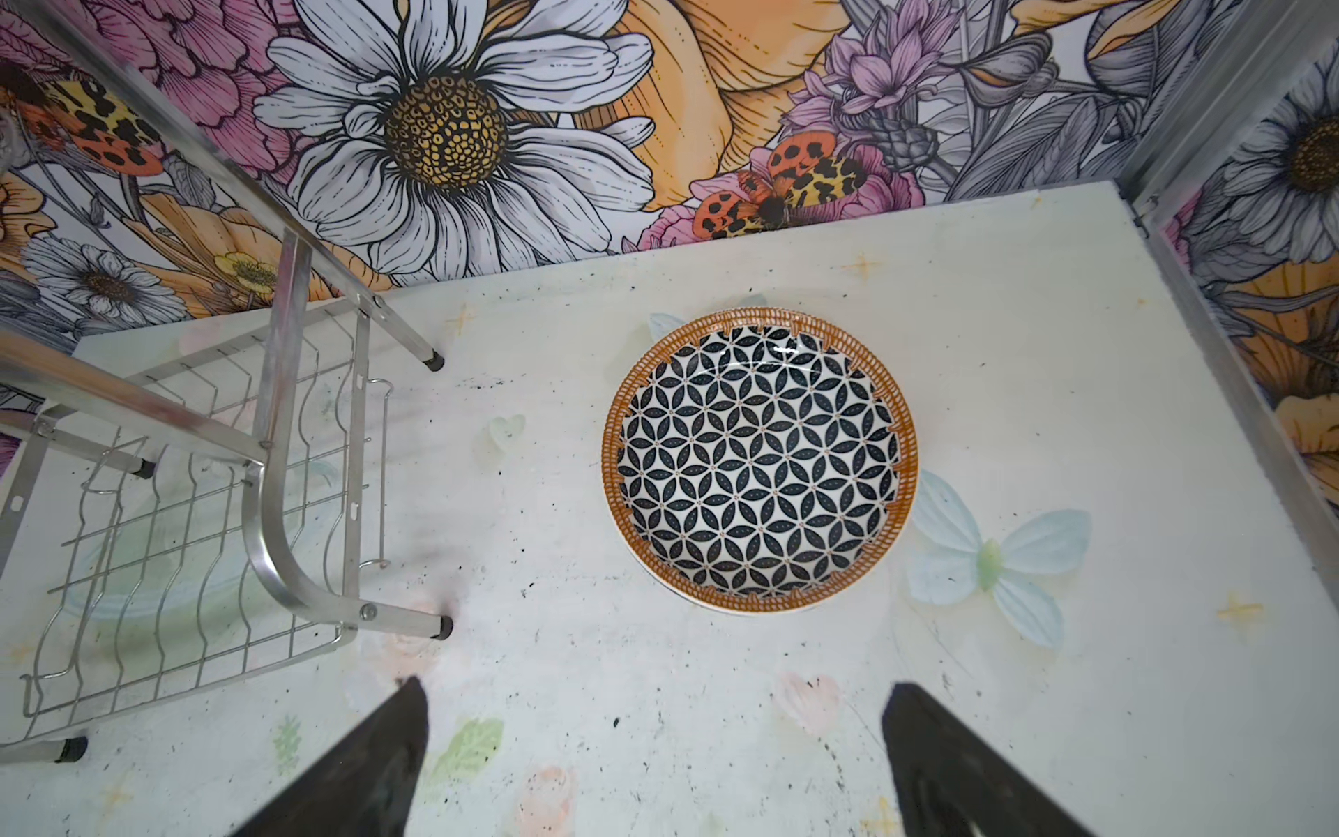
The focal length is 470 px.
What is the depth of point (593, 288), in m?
0.446
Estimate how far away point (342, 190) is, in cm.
40.9
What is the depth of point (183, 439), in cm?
21.0
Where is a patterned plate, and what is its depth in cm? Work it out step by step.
Position in the image: (760, 463)
Endpoints: (604, 485), (914, 436)
Apparent span = sqrt((914 - 604)^2 + (485 - 436)^2) = 314 px
Real span ≈ 20.0 cm
Distance from the camera = focal length * real span / apparent span = 470 * 20.0 / 314 = 29.9 cm
